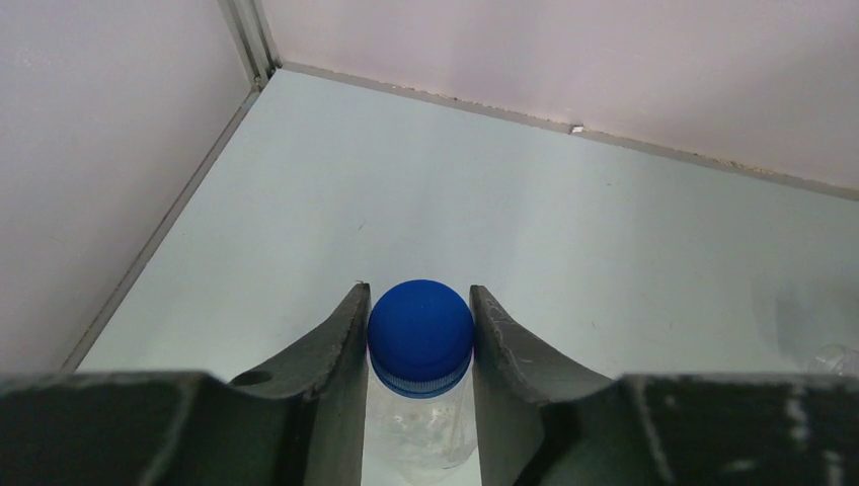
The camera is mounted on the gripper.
Check the distance from my fingertips to the blue cap at (x=421, y=323). In inches, please.
=> Around 1.2 inches, I'd say.
